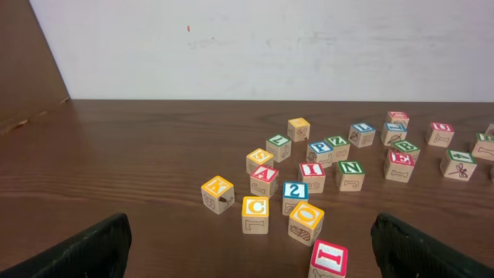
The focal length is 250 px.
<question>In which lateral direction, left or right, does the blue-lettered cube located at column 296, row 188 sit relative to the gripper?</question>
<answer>Right.</answer>
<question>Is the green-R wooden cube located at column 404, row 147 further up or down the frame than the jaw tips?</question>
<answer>Up.</answer>
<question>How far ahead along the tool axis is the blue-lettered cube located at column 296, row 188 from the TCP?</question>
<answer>6.9 inches.</answer>
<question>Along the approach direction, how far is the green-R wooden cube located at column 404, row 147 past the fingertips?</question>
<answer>10.3 inches.</answer>
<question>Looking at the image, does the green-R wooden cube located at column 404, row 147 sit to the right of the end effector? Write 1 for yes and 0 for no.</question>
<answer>1</answer>
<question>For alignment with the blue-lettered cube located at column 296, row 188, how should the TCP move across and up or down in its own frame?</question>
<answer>2.3 inches right and 4.5 inches down.</answer>
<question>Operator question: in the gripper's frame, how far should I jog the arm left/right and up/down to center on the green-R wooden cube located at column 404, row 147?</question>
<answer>9.2 inches right and 4.0 inches down.</answer>
